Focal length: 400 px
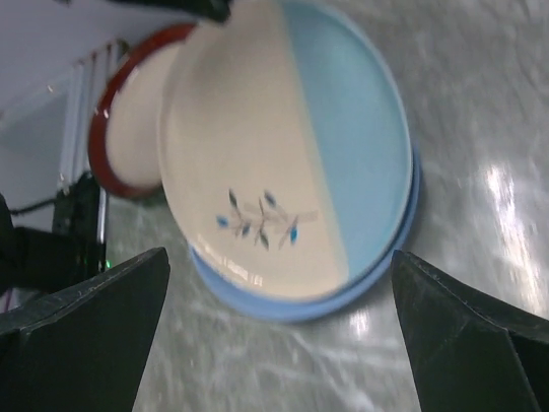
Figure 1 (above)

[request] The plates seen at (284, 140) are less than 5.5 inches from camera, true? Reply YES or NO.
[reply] NO
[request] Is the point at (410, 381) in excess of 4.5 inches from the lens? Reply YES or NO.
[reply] YES
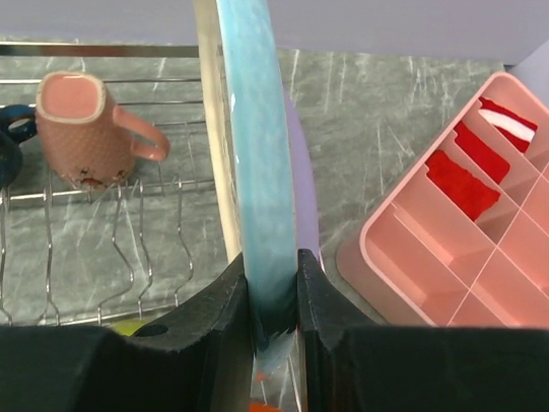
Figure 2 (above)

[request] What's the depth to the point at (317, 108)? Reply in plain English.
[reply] It's roughly 18.4 inches from the lens.
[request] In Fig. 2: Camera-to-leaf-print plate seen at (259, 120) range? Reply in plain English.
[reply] Maybe 4.0 inches.
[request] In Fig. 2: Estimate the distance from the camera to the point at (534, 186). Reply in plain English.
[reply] I'd estimate 16.7 inches.
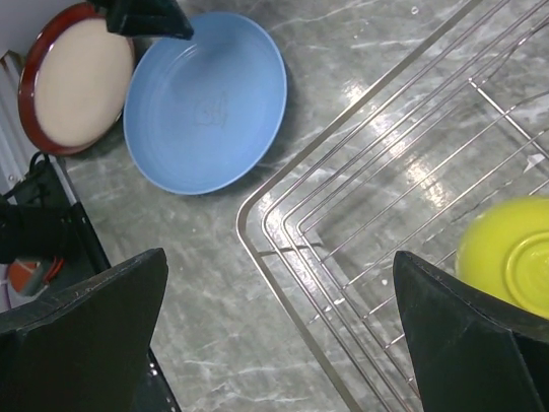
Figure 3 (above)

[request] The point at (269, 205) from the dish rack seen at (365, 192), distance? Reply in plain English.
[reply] I get 3.9 inches.
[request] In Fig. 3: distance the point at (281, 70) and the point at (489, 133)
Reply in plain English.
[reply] About 7.9 inches.
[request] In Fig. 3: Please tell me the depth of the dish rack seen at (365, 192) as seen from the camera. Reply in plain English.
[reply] Depth: 14.6 inches.
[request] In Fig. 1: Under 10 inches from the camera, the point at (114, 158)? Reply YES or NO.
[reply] NO
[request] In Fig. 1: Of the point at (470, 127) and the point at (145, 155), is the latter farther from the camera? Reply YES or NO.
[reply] YES
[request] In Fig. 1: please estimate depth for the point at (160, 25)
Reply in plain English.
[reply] Approximately 20.5 inches.
